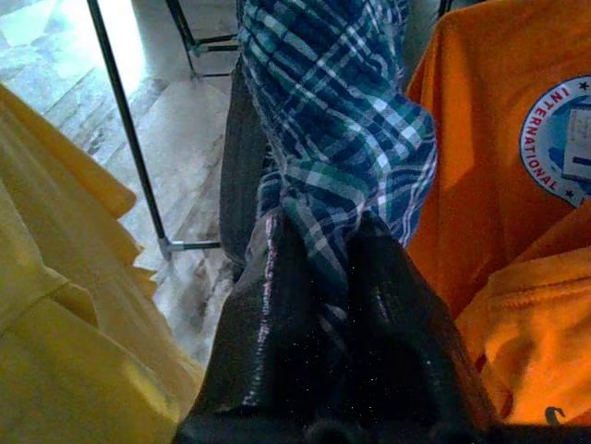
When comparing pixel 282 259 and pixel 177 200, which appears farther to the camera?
pixel 177 200

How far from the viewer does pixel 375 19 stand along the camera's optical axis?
0.089m

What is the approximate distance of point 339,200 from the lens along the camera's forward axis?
0.250ft

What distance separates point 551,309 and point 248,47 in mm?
192

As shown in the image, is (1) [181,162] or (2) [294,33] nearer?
(2) [294,33]

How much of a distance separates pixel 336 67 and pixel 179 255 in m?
0.854

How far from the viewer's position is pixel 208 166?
40.18 inches

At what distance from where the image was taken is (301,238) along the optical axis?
0.234 ft

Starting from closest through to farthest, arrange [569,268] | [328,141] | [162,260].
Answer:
1. [328,141]
2. [569,268]
3. [162,260]

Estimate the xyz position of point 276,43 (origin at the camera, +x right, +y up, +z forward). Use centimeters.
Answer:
(-0.4, 4.1, 8.9)

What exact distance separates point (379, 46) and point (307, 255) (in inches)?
2.17

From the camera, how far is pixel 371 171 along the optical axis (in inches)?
3.35

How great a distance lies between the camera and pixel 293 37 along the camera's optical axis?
87 millimetres

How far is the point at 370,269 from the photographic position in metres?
0.065

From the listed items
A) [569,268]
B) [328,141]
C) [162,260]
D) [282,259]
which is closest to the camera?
[282,259]

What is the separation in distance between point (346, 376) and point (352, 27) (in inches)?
2.93

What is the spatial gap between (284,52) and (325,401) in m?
0.074

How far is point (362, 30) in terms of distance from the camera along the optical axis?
0.088 meters

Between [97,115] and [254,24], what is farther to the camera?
[97,115]

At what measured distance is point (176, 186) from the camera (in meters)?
0.987

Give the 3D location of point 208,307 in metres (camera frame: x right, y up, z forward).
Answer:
(-0.188, -0.197, 0.820)

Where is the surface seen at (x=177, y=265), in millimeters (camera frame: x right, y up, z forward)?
(-271, -111, 872)

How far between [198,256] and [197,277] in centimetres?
5.3
